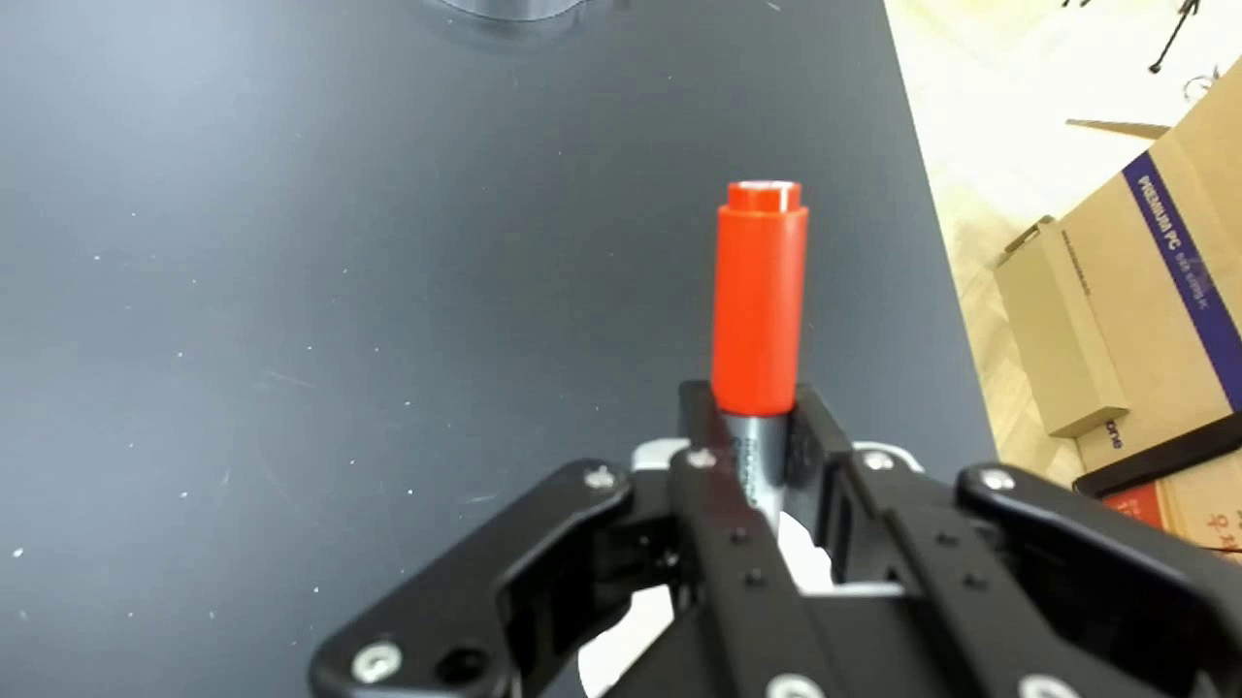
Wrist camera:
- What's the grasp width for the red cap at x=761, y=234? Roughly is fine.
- 2 cm
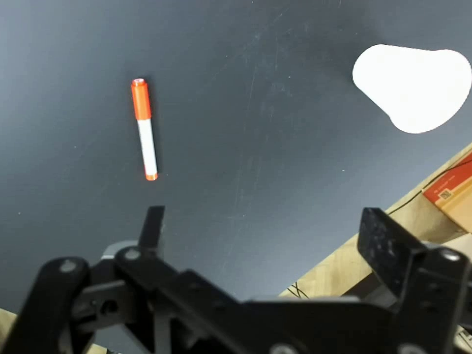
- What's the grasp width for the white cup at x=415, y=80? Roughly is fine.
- 12 cm
